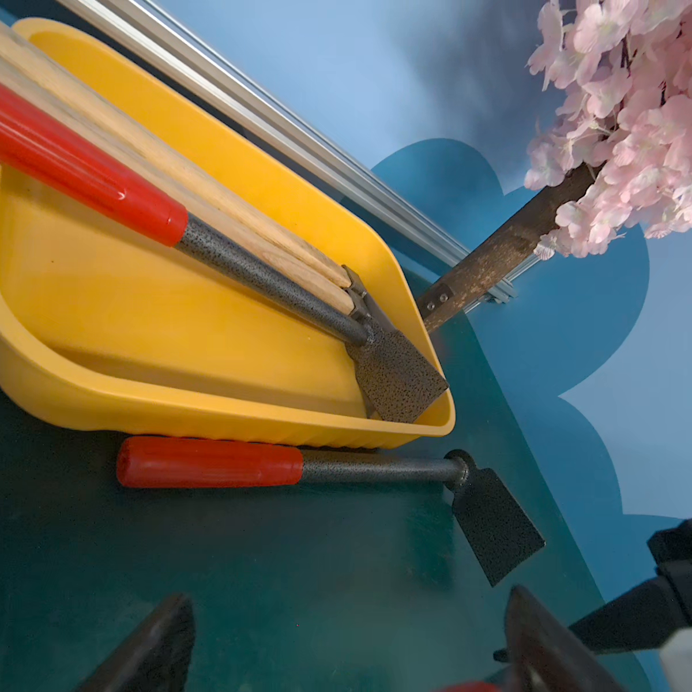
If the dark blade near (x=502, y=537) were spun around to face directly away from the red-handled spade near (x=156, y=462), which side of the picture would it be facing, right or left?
right
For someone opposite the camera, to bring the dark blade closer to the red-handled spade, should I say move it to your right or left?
right
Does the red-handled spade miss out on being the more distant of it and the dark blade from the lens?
yes
